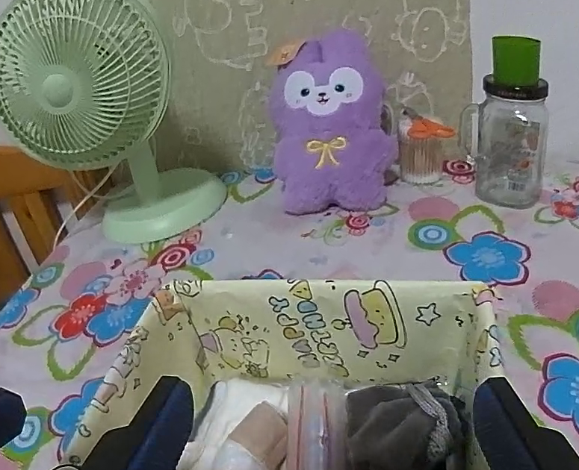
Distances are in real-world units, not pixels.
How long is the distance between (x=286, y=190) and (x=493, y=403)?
0.438 meters

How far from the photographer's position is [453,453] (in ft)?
0.625

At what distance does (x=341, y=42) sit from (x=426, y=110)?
0.148 meters

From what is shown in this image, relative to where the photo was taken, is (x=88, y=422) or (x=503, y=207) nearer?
(x=88, y=422)

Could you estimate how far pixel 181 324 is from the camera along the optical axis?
278 mm

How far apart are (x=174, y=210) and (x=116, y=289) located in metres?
0.127

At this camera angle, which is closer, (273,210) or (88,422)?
(88,422)

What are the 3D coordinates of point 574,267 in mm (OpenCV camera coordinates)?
(263, 27, 368)

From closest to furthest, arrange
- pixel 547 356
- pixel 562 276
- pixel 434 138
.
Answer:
1. pixel 547 356
2. pixel 562 276
3. pixel 434 138

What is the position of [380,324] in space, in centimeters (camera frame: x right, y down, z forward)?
(5.1, 5.1, 25.4)

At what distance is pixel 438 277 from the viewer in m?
0.393

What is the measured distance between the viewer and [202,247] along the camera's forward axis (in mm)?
504

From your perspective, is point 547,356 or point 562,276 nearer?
point 547,356

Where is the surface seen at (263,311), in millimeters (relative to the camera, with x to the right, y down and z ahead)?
(-16, 45, 268)

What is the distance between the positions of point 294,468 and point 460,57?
1.696 ft

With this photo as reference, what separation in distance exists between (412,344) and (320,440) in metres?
0.081

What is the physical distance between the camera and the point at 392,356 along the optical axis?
10.36 inches

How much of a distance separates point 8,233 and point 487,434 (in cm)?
95.8

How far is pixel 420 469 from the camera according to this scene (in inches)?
7.22

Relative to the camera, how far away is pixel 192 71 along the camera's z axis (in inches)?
23.73

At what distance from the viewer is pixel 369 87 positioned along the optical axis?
0.499 metres

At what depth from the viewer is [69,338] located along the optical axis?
0.403 m

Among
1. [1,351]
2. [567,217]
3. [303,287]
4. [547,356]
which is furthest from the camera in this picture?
[567,217]
